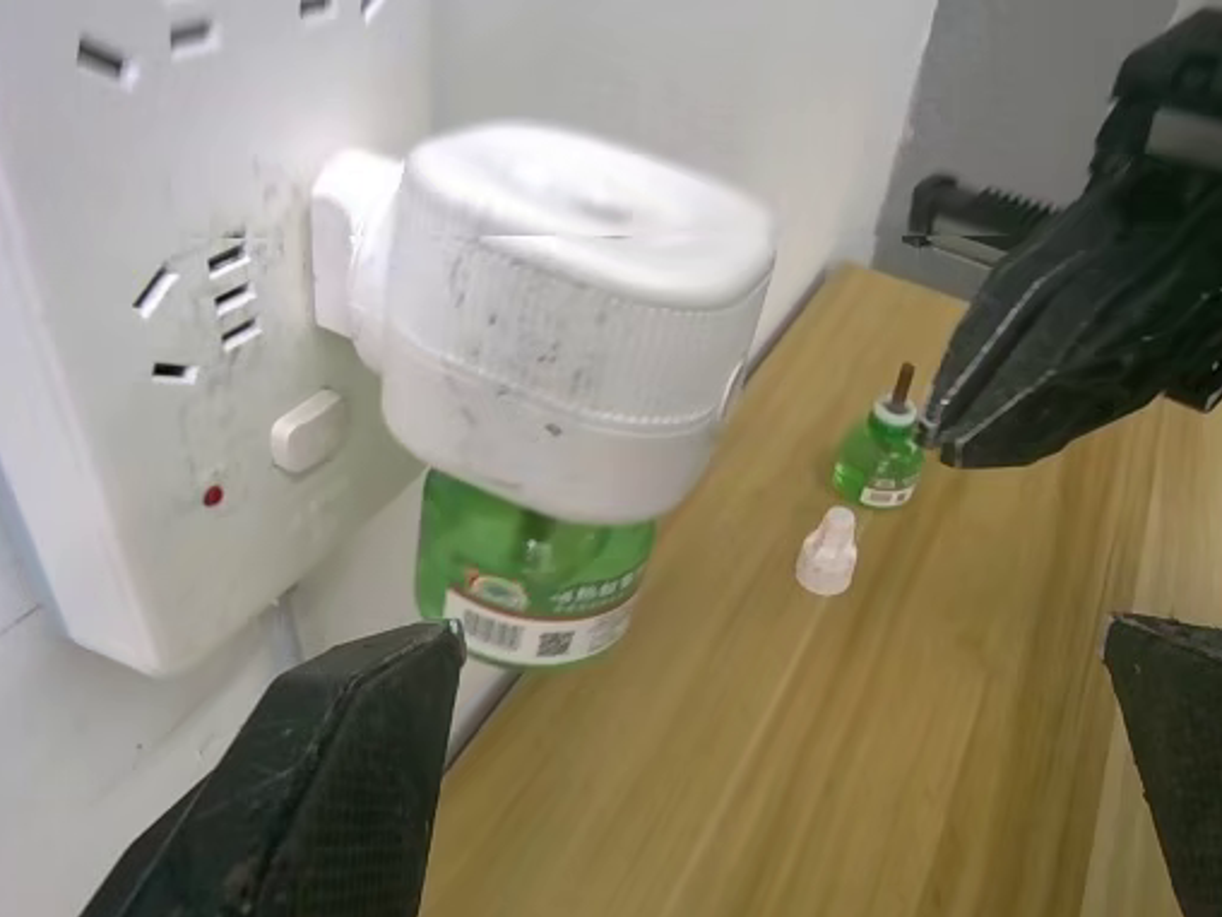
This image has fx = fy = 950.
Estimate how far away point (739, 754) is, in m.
0.386
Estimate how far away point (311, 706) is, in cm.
7.3
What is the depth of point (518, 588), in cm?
16.2
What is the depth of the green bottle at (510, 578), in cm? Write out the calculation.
Actual span ≈ 4.0 cm
Endpoints: (418, 556), (631, 607)
Apparent span = √((631 − 418)² + (607 − 556)²) = 219 px
Distance from the camera = focal length × actual span ÷ apparent span = 950 × 4.0 ÷ 219 = 17.4 cm
